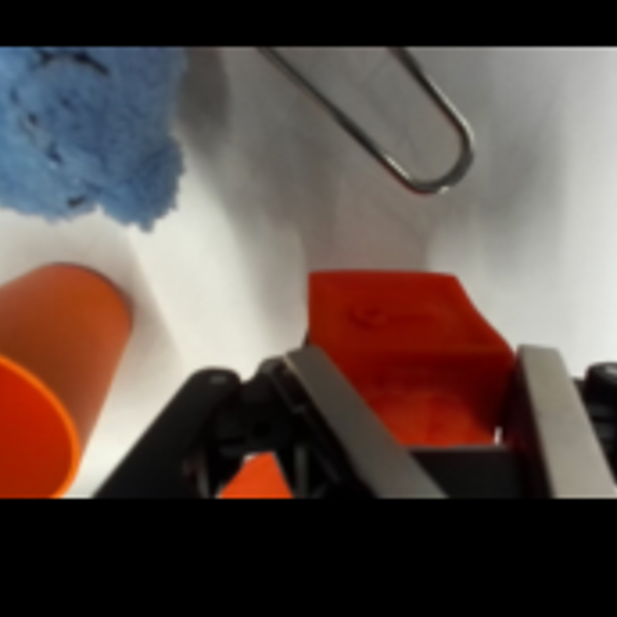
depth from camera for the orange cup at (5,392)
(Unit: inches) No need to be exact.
8

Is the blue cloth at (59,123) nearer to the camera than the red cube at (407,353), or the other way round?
blue cloth

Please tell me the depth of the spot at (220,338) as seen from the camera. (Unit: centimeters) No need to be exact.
21

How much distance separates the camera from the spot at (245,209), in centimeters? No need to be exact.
18

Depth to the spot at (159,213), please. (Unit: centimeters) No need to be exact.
11

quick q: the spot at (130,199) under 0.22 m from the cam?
yes

